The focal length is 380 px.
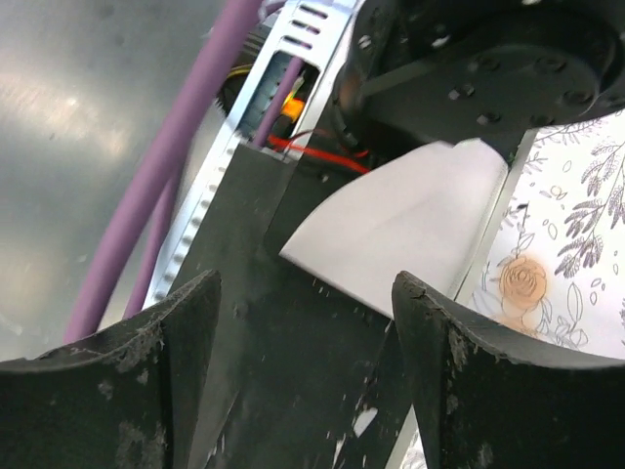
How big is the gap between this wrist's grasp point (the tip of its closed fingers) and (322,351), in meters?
0.064

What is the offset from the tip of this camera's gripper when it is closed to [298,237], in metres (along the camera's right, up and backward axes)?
(-0.004, 0.017, -0.041)

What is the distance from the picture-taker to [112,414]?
67 mm

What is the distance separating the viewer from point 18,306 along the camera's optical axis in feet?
0.639

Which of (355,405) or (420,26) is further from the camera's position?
(355,405)

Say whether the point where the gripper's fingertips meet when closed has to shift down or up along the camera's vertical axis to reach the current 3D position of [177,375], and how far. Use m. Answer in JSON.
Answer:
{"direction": "down", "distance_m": 0.019}

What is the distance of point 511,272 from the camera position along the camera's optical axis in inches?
8.21

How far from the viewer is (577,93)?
3.62 inches

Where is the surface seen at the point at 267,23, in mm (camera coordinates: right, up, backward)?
(-26, 124, -223)

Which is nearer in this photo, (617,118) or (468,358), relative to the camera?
(468,358)

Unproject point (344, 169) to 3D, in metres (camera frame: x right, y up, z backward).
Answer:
(0.018, 0.035, -0.203)

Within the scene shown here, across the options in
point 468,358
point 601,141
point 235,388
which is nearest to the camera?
point 468,358

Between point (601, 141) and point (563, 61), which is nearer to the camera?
point (563, 61)

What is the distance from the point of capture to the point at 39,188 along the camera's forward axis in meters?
0.203

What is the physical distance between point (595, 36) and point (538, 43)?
0.038 feet

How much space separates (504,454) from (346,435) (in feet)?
0.457

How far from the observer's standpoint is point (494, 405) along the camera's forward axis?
68 mm

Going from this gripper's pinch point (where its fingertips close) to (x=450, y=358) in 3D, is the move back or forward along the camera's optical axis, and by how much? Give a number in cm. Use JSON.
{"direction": "back", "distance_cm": 6.1}

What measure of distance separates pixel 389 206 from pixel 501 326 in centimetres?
11.1

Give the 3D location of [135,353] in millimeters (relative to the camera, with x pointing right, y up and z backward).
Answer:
(-35, -24, -76)

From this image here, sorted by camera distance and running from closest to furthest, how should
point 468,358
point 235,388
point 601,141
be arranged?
point 468,358, point 235,388, point 601,141

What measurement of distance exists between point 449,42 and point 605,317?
0.192 meters

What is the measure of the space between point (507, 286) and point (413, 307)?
115 millimetres

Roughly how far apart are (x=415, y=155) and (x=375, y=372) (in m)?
0.116

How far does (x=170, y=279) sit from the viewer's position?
199 mm

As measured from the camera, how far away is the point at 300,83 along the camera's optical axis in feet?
0.735

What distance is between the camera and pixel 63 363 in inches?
2.58
